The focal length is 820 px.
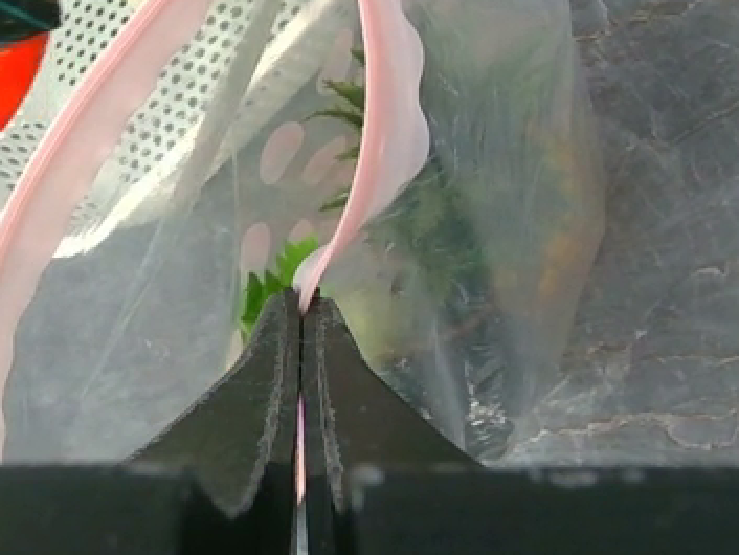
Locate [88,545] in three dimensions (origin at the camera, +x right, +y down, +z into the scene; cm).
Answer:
(-1.1, 1.0, 3.3)

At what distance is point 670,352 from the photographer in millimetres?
401

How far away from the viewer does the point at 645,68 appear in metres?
0.404

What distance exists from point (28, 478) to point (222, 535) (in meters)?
0.013

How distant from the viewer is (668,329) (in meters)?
0.401

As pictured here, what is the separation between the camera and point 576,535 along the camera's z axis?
0.034 m

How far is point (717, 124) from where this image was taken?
1.282 feet

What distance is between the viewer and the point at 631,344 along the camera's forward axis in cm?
40.8

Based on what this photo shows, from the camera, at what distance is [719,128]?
39.0 centimetres

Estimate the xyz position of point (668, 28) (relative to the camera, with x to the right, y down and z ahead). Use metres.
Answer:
(0.146, -0.122, 0.399)

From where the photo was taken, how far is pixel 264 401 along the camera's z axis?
3.80 inches

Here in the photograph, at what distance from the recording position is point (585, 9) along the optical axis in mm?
415

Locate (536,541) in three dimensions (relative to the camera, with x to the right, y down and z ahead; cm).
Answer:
(0.7, 1.0, 3.4)
